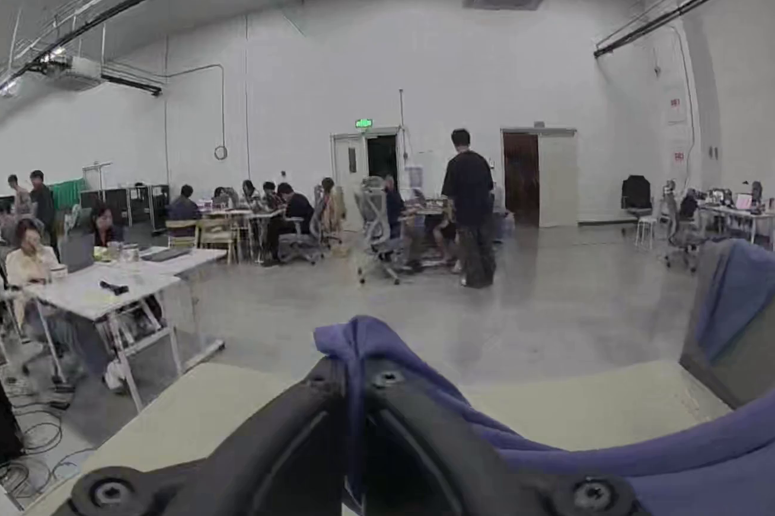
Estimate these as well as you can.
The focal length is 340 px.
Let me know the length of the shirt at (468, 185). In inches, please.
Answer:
Looks like 30.4 inches.
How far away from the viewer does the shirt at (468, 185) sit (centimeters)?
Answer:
It's roughly 317.7 centimeters from the lens.
